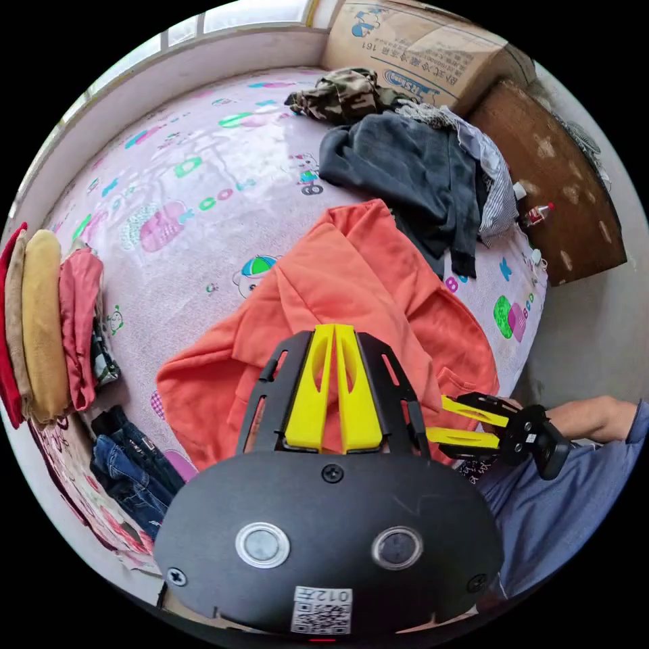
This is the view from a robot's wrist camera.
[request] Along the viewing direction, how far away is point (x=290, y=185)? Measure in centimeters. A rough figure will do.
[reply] Its depth is about 40 centimeters.
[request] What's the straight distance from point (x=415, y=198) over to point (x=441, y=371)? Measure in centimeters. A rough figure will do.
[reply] They're about 44 centimeters apart.
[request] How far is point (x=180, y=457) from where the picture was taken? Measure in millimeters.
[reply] Close to 292 millimeters.
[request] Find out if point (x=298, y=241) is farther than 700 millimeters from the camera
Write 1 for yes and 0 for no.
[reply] 0
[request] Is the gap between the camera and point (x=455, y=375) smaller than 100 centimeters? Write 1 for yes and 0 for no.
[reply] 1
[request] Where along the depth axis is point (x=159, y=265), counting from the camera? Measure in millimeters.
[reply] 326 millimeters, roughly.
